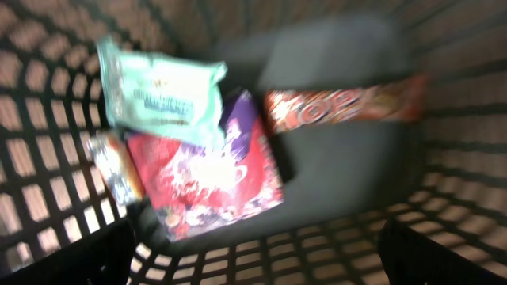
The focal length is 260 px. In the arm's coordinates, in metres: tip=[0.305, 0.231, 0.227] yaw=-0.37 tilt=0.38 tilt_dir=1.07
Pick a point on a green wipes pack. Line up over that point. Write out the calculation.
Green wipes pack: at (159, 86)
Going straight down, the gripper lands at: (246, 166)
Gap right in the picture ≈ -0.078 m
Gap up in the picture ≈ 0.073 m
Picture right, in the arm's axes = (cos(yaw), sin(yaw)) = (cos(-0.37), sin(-0.37)) = (0.932, -0.362)
Picture up, in the arm's axes = (-sin(yaw), cos(yaw)) = (0.362, 0.932)
Move = gap right · picture right + gap up · picture up = -0.078 · (0.932, -0.362) + 0.073 · (0.362, 0.932) = (-0.046, 0.096) m
Goal = tip + move = (0.305, 0.231) + (-0.046, 0.096) = (0.259, 0.327) m
Distance to move = √((-0.046)² + 0.096²) = 0.106 m
Already lined up (within 0.02 m)? 0.106 ≥ 0.02, so no
